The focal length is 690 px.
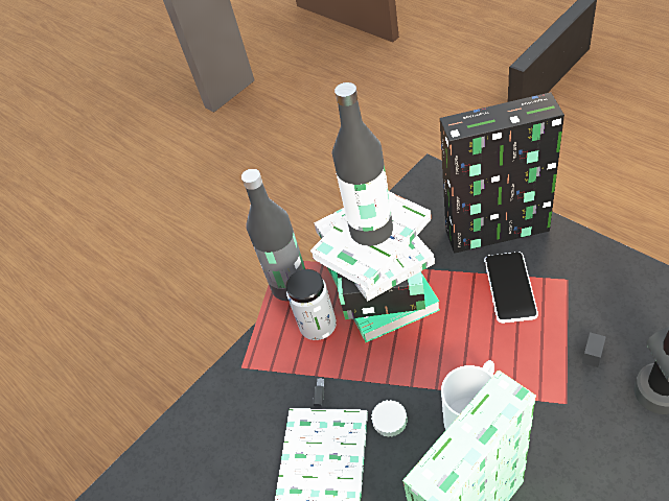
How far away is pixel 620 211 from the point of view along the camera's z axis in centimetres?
210.0

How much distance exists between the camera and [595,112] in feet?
7.831

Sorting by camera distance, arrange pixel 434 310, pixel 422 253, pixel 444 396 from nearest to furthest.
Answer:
1. pixel 444 396
2. pixel 422 253
3. pixel 434 310

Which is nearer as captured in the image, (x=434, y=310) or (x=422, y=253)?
(x=422, y=253)

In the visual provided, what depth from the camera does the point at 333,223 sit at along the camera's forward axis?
1.237 metres

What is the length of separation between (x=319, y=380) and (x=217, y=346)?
35.71 inches

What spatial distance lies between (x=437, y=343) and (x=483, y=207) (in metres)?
0.258

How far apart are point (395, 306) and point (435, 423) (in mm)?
212

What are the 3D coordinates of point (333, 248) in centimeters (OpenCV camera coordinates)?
(-0.1, -0.3, 117.3)

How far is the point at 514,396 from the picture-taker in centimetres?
81.4

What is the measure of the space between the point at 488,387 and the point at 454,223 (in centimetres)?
47.9

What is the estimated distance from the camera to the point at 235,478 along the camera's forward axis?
1.111 meters

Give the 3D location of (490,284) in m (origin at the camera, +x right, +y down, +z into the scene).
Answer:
(0.286, 0.062, 1.253)

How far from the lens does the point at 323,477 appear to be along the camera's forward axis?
1.076m

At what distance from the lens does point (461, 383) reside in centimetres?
108.7

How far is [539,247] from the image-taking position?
1296 mm

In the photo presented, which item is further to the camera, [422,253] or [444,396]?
[422,253]

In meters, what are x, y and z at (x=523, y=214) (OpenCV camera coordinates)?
(0.349, -0.067, 1.265)

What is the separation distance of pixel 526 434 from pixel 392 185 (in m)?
1.514

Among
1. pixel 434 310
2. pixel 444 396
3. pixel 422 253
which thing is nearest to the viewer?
pixel 444 396

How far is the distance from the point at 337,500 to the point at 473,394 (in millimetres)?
274

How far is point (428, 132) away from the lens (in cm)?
245.9
